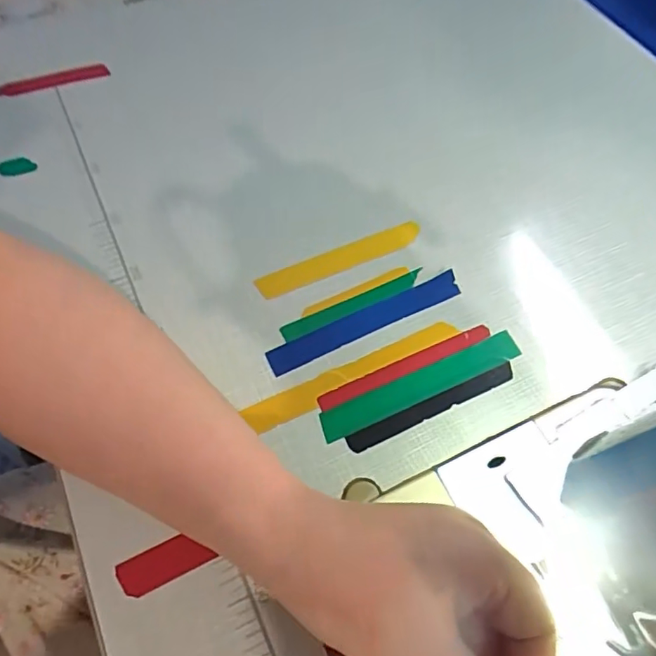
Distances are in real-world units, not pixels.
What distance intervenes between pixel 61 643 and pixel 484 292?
37.4 centimetres

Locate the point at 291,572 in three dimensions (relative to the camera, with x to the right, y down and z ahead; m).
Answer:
(-0.013, 0.089, 0.194)

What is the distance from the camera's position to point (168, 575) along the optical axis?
0.25 metres

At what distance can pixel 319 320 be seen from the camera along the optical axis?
31.3cm

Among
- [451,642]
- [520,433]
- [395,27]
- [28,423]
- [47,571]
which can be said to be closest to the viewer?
[451,642]

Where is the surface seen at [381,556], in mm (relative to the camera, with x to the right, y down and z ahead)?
(19, 82, 190)

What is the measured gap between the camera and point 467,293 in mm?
323

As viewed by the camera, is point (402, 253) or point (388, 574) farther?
point (402, 253)

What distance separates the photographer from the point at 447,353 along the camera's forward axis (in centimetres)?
30.6

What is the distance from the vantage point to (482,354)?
1.009 ft

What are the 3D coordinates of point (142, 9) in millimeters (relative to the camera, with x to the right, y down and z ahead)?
(-160, -274, 457)

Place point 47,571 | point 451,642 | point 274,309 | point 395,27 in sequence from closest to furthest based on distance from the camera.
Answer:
point 451,642 < point 274,309 < point 47,571 < point 395,27

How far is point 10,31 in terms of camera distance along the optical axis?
1.484 ft

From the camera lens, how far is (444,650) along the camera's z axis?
183mm

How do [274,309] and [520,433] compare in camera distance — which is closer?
[520,433]

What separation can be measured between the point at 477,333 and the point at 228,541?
0.18 metres

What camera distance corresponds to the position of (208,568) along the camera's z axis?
9.80 inches

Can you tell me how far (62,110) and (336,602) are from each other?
0.39m

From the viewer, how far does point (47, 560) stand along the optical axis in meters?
0.37

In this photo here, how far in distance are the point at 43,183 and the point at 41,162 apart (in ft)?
0.06

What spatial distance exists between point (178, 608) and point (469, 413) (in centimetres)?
17.3

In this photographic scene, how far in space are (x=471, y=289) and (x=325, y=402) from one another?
0.11 meters
